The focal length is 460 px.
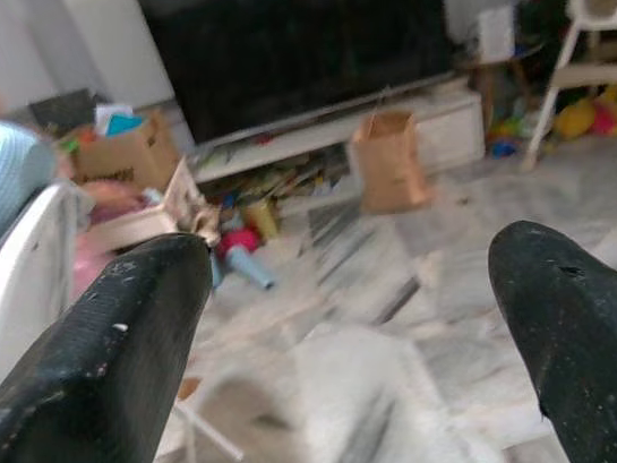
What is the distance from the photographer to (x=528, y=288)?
0.270 feet

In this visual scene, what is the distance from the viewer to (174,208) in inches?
58.61

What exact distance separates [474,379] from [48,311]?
0.868 metres

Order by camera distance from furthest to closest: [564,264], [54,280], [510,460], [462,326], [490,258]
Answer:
[462,326]
[510,460]
[54,280]
[490,258]
[564,264]

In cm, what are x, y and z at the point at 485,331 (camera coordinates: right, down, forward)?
(44.6, 25.2, 115.4)

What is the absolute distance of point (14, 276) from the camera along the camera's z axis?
17.14 inches

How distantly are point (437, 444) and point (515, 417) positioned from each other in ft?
0.566

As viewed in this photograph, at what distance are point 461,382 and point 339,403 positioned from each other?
28.8cm

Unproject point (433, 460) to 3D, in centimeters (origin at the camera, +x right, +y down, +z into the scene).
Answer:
(24.9, 45.9, 91.7)

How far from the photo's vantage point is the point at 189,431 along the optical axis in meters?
1.141

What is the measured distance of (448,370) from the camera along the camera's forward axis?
1084mm

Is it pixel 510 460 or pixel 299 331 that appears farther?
pixel 299 331

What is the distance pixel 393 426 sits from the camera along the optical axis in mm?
1003

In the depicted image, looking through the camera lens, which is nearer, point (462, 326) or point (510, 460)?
point (510, 460)

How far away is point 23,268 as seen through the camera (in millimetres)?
472

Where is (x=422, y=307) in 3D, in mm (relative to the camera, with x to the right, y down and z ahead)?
(320, 213, 1287)

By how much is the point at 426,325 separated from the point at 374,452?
1.251ft

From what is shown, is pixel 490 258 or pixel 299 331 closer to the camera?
pixel 490 258

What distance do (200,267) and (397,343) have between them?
46.01 inches

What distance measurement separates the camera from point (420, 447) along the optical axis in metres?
0.944

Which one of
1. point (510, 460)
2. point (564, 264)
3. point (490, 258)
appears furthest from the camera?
point (510, 460)

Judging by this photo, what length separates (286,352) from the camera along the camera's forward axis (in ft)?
4.218

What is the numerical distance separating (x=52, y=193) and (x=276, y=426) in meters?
0.747
